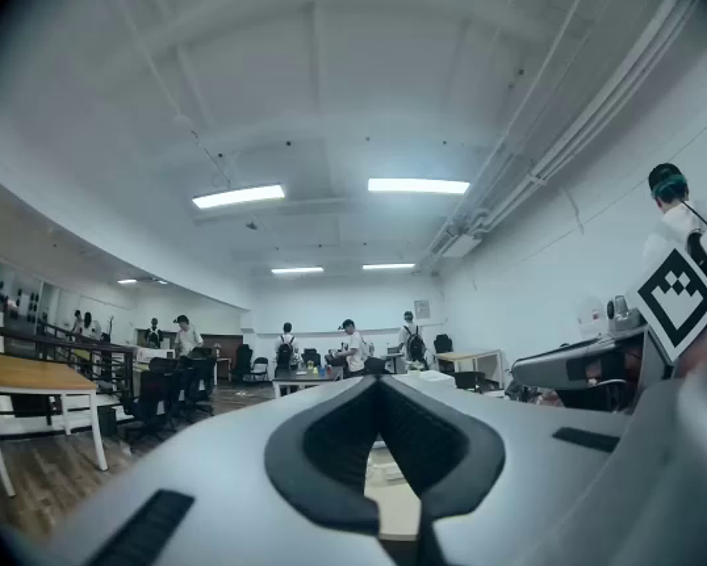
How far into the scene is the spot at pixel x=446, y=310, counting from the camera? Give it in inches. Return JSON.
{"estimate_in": 206.7}
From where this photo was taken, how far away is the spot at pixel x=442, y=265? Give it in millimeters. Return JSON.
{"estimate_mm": 5350}
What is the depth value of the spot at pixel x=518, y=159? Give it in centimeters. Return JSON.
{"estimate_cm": 199.8}
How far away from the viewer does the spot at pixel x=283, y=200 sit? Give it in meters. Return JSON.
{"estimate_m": 3.118}
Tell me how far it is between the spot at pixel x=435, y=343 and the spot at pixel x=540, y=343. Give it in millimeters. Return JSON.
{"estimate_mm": 2973}
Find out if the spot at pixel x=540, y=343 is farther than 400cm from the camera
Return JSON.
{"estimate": false}
